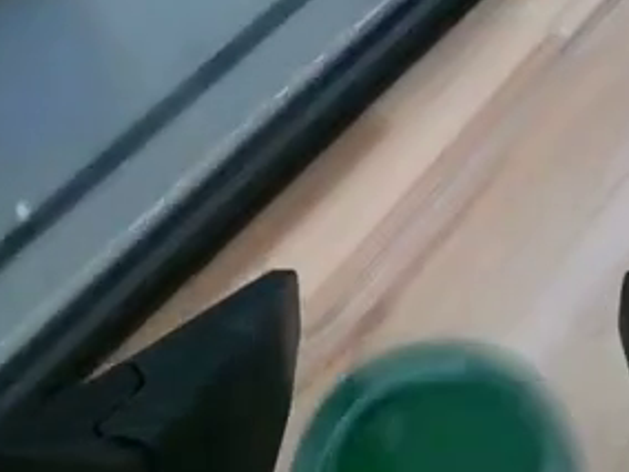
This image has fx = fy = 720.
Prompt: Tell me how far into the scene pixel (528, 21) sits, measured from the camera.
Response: about 11.6 inches

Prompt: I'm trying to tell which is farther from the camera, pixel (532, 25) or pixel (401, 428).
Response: pixel (532, 25)

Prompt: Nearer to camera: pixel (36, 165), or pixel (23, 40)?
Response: pixel (36, 165)

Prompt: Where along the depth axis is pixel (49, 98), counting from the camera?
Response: about 67.8 inches

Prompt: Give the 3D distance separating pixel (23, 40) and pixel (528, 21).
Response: about 71.7 inches

